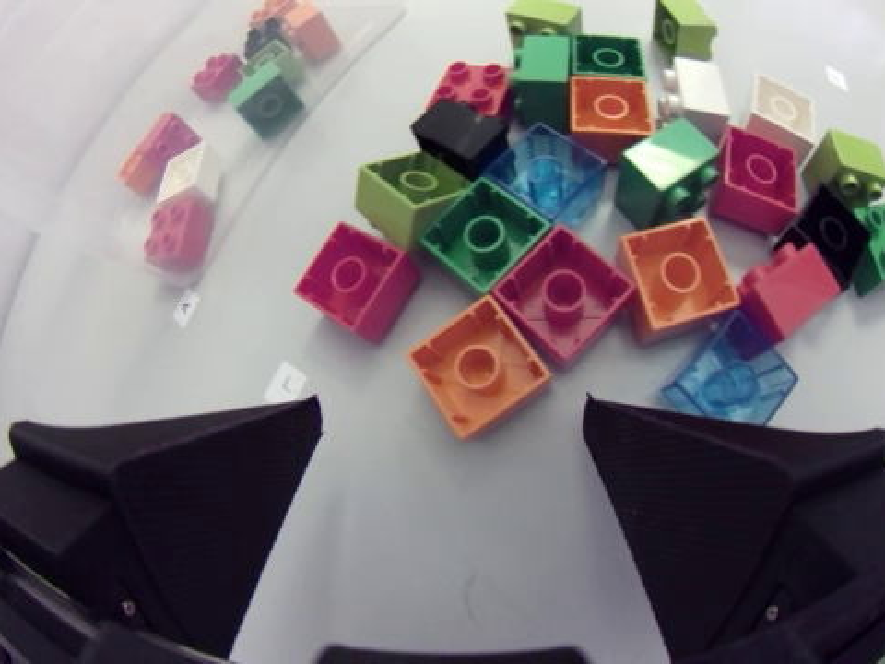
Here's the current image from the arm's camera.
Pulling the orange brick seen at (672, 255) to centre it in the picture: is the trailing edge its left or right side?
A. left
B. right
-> B
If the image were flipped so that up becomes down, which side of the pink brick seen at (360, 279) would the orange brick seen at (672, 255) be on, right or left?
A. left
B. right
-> B
